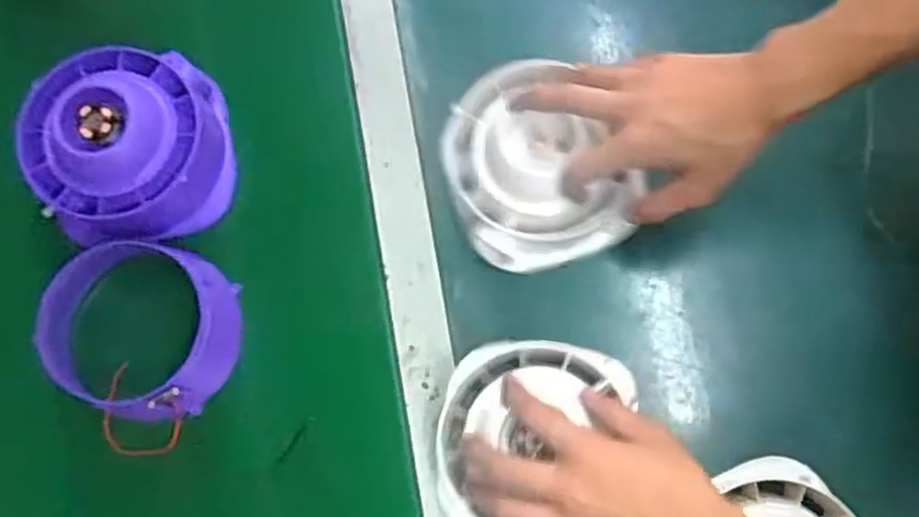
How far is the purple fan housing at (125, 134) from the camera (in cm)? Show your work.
Edge pixels: (15, 146), (234, 146)
Physical size ≈ 16.0 cm
Apparent size = 234 − 15 = 219 px
Focal length ≈ 800 px
Depth = focal length × physical size ÷ apparent size = 800 × 16.0 ÷ 219 = 58.4 cm
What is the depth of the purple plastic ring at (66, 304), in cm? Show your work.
Edge pixels: (34, 328), (243, 328)
Physical size ≈ 14.6 cm
Apparent size = 243 − 34 = 209 px
Depth = focal length × physical size ÷ apparent size = 800 × 14.6 ÷ 209 = 55.9 cm
